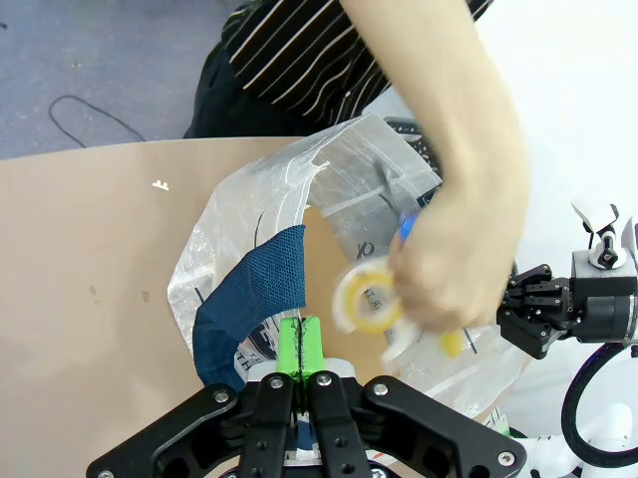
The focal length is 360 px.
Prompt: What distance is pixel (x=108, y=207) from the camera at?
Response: 359 millimeters

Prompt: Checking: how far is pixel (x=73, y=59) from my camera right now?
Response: 1220 millimeters

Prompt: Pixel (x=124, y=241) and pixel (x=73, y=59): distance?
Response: 1593 millimeters

